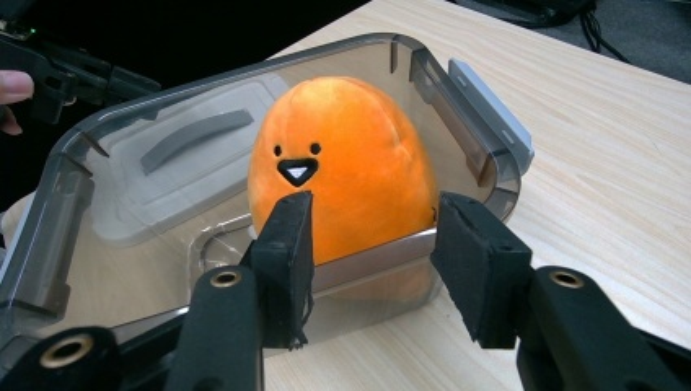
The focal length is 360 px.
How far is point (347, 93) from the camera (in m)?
0.186
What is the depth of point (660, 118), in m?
0.324
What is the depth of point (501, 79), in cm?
38.6
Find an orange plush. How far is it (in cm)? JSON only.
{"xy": [339, 150], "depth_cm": 17.9}
